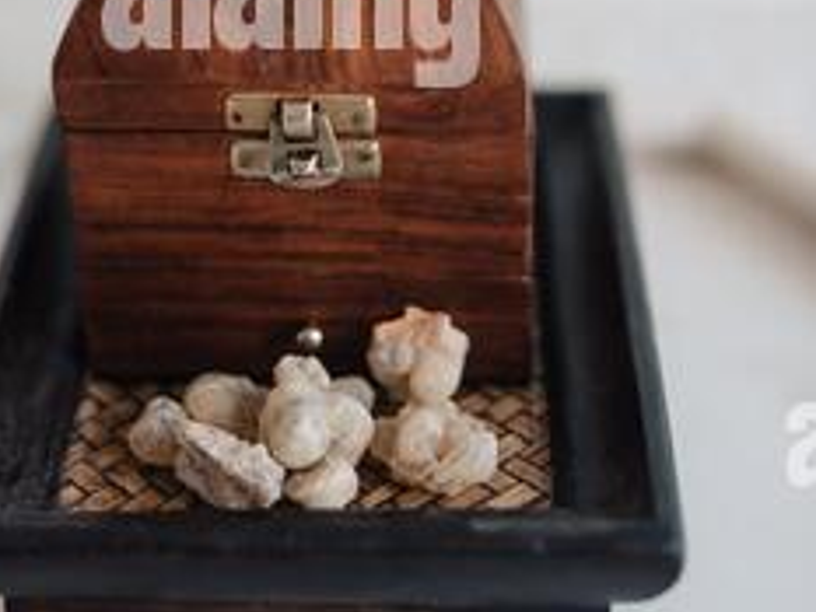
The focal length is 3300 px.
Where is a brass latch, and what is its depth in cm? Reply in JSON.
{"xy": [302, 138], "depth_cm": 55.6}
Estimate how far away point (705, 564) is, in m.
0.59
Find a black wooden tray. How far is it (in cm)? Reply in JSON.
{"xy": [320, 557], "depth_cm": 52.2}
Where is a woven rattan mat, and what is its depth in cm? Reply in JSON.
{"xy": [166, 494], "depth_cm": 55.5}
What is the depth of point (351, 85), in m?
0.55
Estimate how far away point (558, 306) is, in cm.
60.4
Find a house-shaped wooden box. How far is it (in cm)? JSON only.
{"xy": [313, 124], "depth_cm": 55.4}
